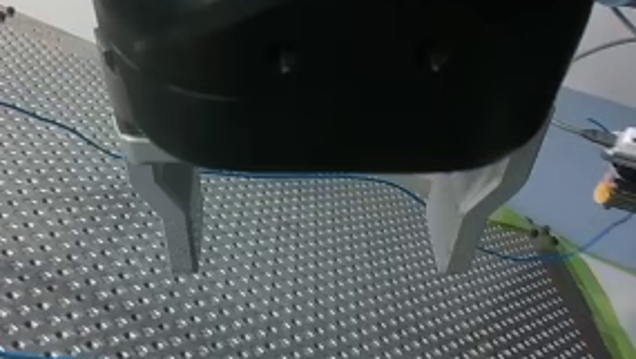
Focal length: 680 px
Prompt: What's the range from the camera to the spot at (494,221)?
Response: Approximately 0.921 m.

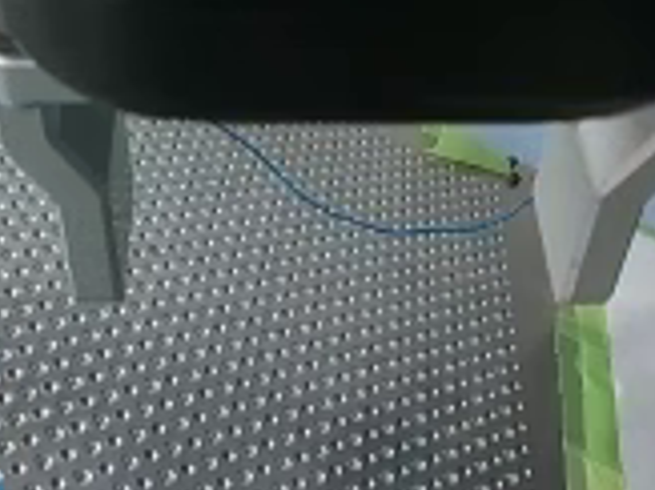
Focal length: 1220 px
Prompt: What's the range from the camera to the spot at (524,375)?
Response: Approximately 0.820 m.

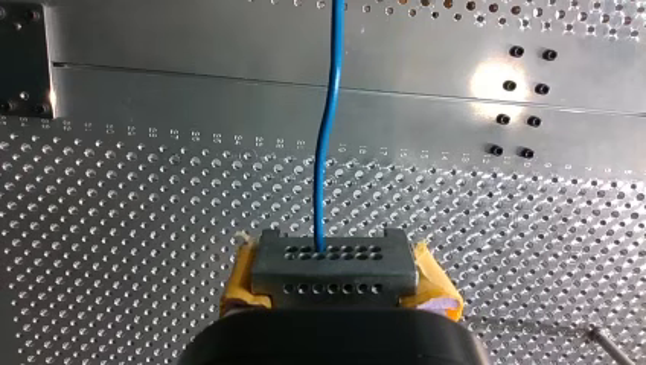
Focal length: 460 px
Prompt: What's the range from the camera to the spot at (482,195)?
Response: Approximately 0.455 m.

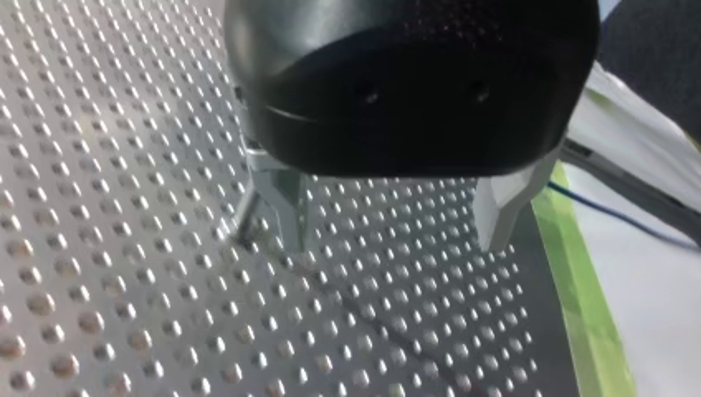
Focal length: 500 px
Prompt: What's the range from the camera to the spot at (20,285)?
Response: Approximately 0.204 m.

